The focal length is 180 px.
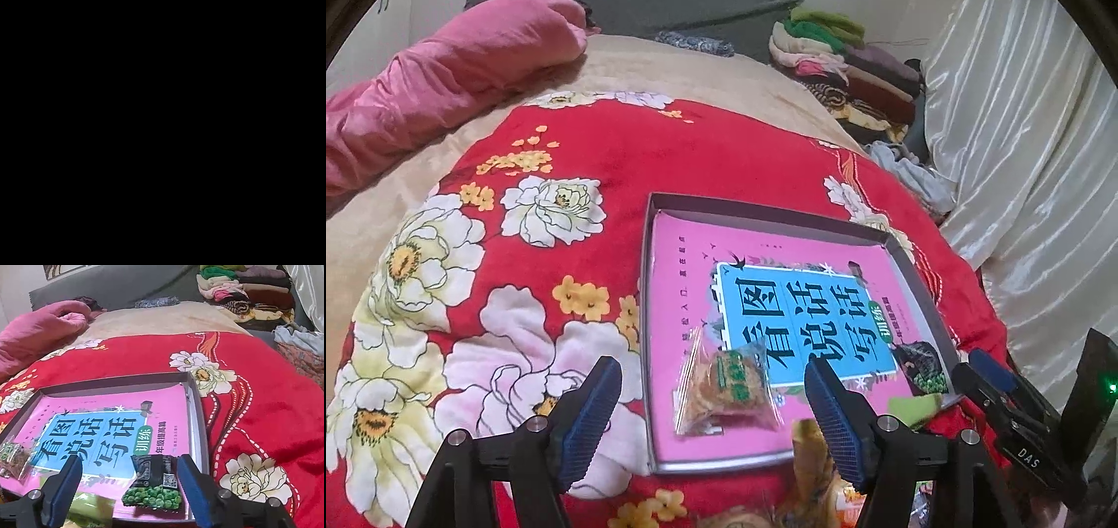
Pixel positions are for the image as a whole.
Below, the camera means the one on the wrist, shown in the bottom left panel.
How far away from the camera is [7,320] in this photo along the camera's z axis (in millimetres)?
1913

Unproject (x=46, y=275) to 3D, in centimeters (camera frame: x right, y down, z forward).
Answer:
(-144.6, -170.0, 169.2)

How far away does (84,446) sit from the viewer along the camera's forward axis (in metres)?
0.216

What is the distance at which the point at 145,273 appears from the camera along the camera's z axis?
1661 millimetres

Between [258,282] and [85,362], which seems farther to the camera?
[258,282]

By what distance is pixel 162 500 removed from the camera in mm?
133

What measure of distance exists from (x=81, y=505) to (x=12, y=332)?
0.834 metres

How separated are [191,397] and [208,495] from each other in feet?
0.646

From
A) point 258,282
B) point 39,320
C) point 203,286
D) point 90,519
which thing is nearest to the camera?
point 90,519

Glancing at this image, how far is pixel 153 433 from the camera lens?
0.747ft

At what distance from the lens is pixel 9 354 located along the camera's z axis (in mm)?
563

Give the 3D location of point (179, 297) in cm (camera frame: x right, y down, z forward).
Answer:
(23.0, -105.4, 174.9)

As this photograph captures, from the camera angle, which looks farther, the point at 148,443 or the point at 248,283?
the point at 248,283

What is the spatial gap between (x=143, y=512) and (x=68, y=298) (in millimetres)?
2331

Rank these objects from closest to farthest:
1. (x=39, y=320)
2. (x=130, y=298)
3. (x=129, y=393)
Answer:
(x=129, y=393) → (x=39, y=320) → (x=130, y=298)

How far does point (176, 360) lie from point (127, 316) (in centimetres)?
99.6

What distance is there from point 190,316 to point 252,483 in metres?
0.909

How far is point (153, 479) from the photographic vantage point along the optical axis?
0.143 meters

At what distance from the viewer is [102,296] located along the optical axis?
1760mm

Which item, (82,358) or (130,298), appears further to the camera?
(130,298)

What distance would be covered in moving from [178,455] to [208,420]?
6.5 centimetres

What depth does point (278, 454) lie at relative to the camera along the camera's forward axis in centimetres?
17.5

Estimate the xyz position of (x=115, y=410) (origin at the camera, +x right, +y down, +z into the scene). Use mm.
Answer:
(-72, 22, 274)
